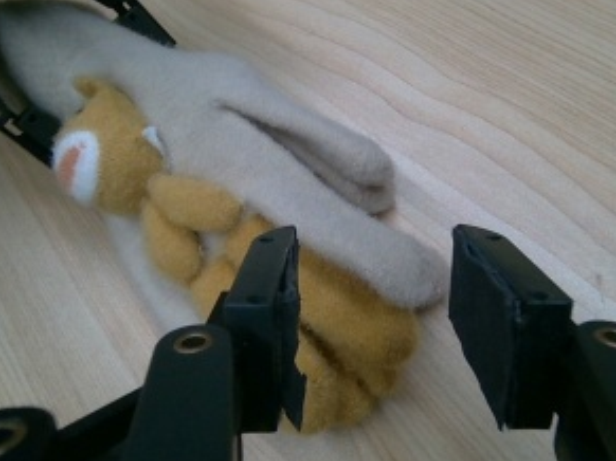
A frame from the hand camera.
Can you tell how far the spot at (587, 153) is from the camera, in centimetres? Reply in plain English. Along the camera's viewing axis, the spot at (587, 153) is 16.8 cm out.
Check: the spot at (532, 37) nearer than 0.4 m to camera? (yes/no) yes
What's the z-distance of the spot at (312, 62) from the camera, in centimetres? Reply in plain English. The estimated depth of the spot at (312, 62) from the camera is 21.5 cm.
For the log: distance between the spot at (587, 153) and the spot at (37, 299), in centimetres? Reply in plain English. The real-world distance between the spot at (587, 153) and the spot at (37, 299) is approximately 22.2 cm.
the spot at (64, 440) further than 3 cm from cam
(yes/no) yes
